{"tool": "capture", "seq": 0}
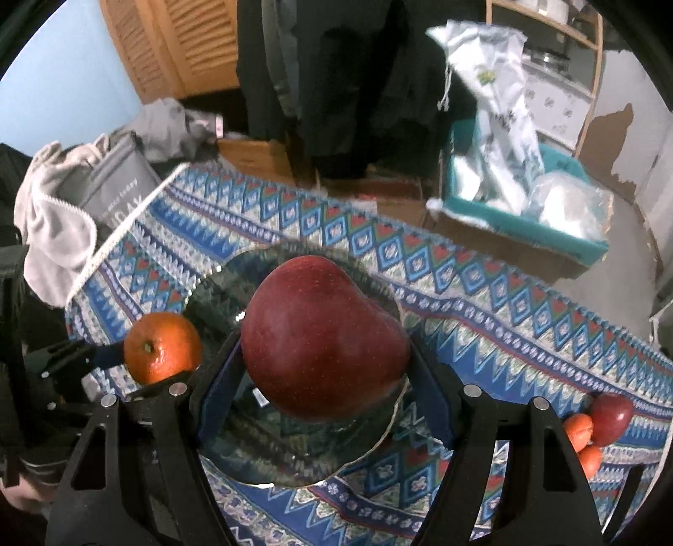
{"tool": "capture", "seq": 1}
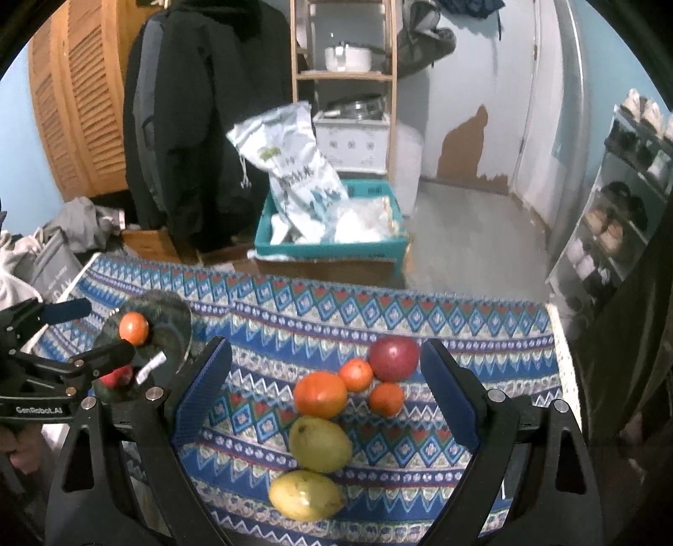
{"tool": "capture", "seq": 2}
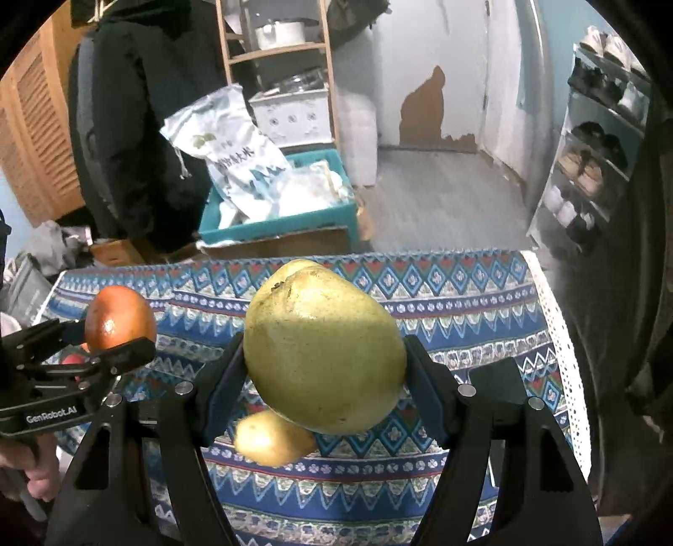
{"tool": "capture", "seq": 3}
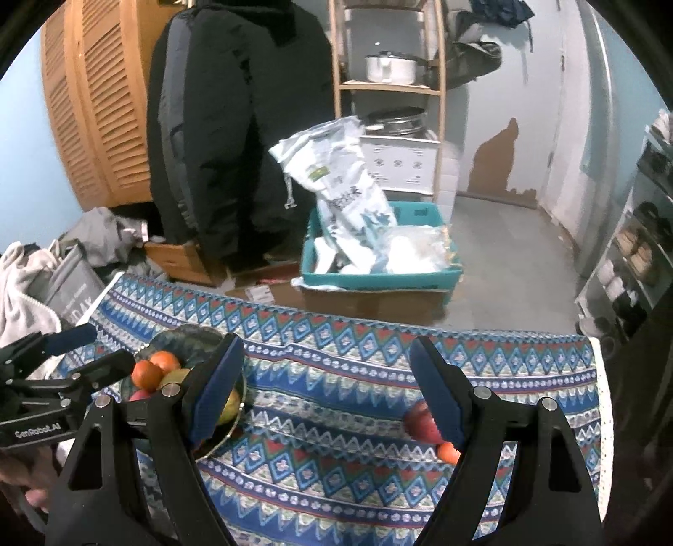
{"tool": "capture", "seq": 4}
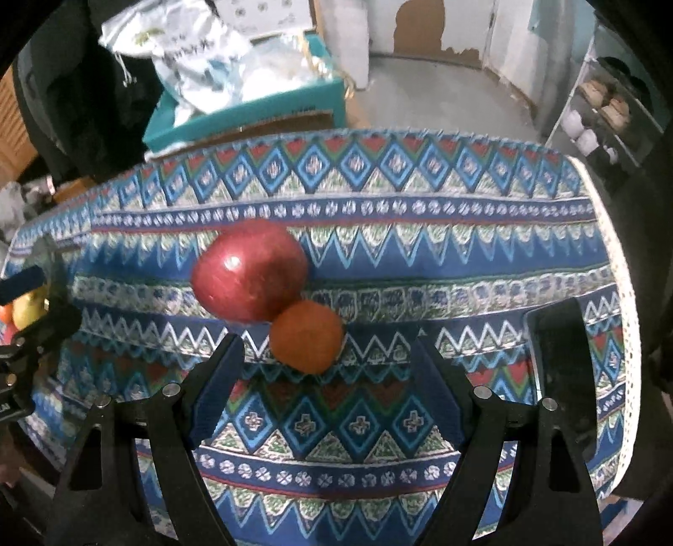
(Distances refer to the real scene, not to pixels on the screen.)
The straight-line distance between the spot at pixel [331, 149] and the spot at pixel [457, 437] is 0.223 m.
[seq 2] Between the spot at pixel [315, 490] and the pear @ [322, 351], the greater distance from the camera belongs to the spot at pixel [315, 490].
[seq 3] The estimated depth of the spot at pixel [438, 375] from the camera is 0.082 m.
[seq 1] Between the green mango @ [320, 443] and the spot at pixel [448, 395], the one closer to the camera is the spot at pixel [448, 395].
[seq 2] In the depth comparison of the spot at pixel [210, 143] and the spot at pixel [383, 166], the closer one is the spot at pixel [210, 143].
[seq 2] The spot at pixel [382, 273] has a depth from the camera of 0.362 m.
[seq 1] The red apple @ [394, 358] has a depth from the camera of 0.296 m.
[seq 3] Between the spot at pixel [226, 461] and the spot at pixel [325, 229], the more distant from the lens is the spot at pixel [325, 229].
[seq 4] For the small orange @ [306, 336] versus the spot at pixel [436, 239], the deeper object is the spot at pixel [436, 239].
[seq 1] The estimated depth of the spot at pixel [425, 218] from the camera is 1.236 m.
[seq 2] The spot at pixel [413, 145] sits 1.455 m from the camera.
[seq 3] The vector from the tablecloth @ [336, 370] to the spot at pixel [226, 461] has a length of 0.211 m.
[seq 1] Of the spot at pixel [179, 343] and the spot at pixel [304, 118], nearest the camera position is the spot at pixel [179, 343].
